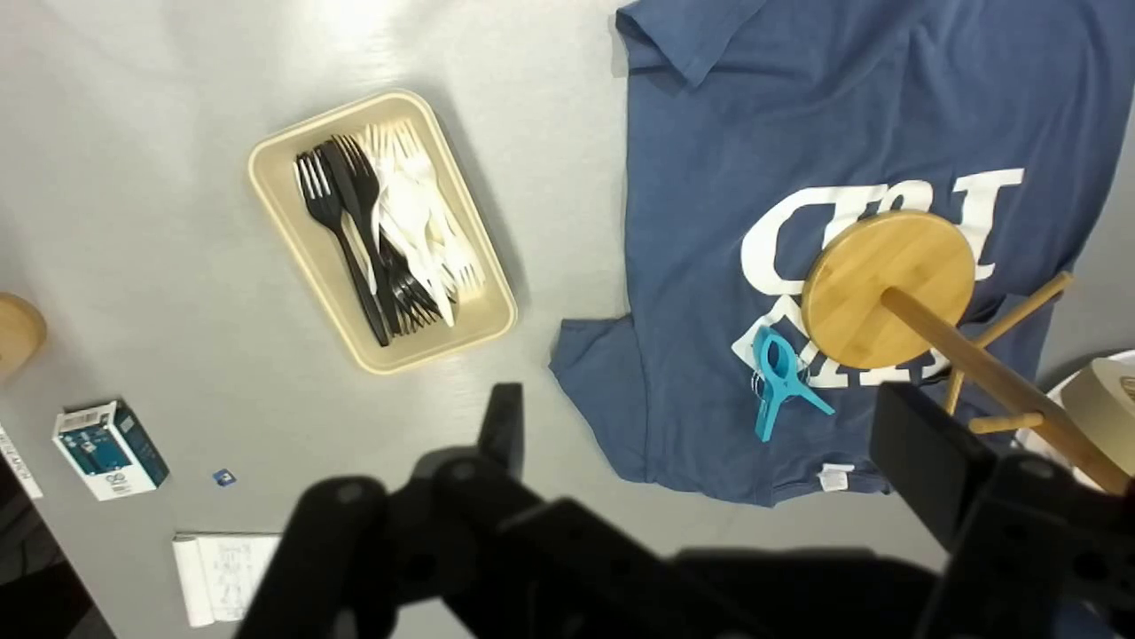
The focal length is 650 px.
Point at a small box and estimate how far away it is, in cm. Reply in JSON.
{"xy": [110, 452], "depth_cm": 64.2}
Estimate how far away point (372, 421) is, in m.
0.681
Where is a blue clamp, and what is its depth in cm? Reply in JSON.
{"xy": [779, 382], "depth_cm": 66.8}
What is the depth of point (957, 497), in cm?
12.6
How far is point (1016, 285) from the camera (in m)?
0.662
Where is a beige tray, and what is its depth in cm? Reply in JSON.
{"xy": [484, 311], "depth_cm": 60.2}
